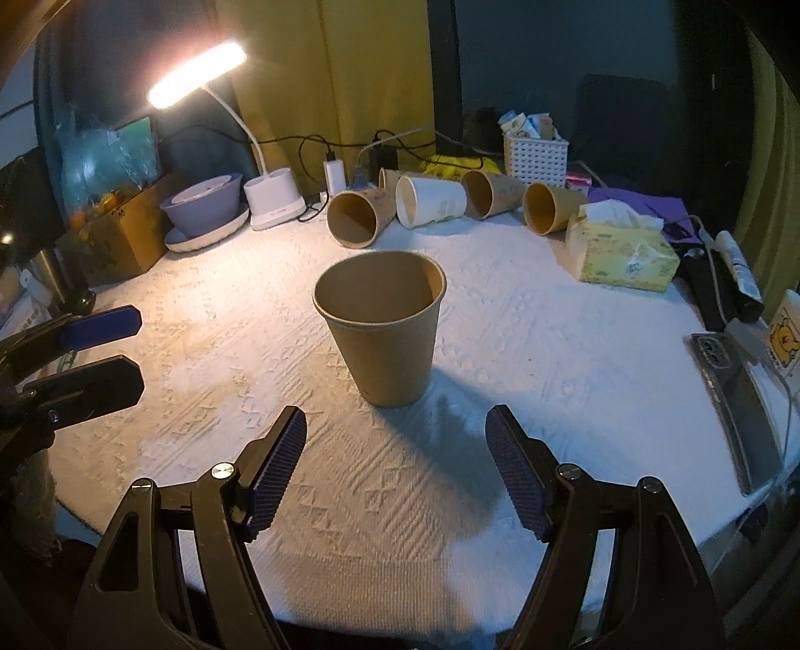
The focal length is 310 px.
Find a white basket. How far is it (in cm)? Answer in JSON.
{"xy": [531, 159], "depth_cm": 38.5}
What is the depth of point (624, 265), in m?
0.24
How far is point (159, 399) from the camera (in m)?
0.21
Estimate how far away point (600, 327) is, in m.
0.23
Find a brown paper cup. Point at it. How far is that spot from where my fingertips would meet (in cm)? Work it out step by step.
Where the fingertips would meet: at (398, 412), depth ≈ 12.9 cm
Brown paper cup: at (379, 301), depth ≈ 20.1 cm
Ahead = object depth - fingertip depth = 20.1 - 12.9 = 7.2 cm
Right of the fingertips ≈ -1.2 cm
Down from the fingertips ≈ -5.4 cm
Distance = √(ahead² + right² + down²) = √(7.2² + (-1.2)² + (-5.4)²) = 9.1 cm
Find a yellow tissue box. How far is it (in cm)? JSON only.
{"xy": [637, 258], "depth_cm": 23.5}
